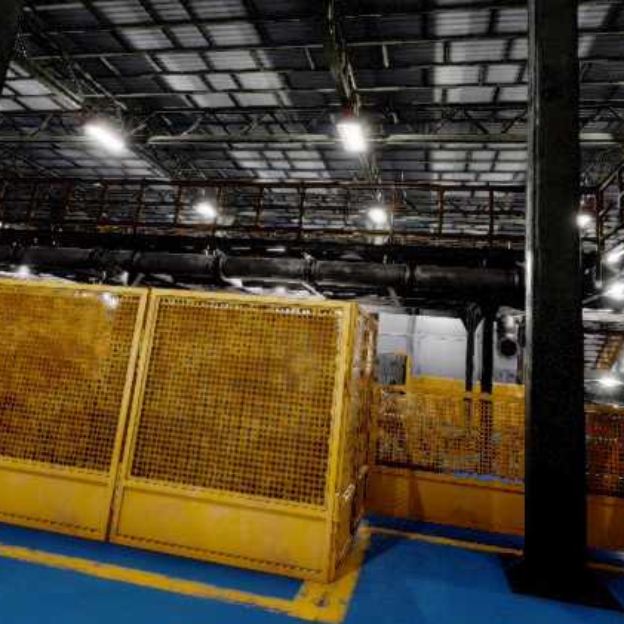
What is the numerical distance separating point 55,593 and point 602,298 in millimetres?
11093

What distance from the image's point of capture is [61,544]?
437 centimetres

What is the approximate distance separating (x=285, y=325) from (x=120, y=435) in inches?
71.5

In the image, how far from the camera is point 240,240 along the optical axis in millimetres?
10553

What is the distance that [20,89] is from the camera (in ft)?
48.5

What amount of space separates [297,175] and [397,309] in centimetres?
868

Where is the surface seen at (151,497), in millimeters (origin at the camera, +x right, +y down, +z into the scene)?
(-1399, 1601, 4470)

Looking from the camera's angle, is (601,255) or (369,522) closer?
(369,522)

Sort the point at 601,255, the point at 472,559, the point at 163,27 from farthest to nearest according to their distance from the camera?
1. the point at 163,27
2. the point at 601,255
3. the point at 472,559

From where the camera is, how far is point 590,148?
14.4 m

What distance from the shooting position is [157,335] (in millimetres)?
4654

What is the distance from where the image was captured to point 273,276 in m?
9.75

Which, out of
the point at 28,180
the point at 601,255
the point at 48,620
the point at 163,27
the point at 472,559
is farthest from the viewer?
the point at 28,180

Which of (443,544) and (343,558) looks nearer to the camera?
(343,558)

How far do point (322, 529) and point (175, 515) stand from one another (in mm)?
1303

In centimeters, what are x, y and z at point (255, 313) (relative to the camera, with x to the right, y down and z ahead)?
(-51, -1, 445)

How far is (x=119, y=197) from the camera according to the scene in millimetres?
25383

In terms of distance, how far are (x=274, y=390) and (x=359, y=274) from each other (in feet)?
17.1

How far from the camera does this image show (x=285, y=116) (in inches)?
574

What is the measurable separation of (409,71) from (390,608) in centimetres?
1162

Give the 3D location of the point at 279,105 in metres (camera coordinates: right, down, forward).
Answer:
(-0.99, -6.34, 13.96)

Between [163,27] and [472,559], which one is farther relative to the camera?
[163,27]

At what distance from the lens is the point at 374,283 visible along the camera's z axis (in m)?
9.29
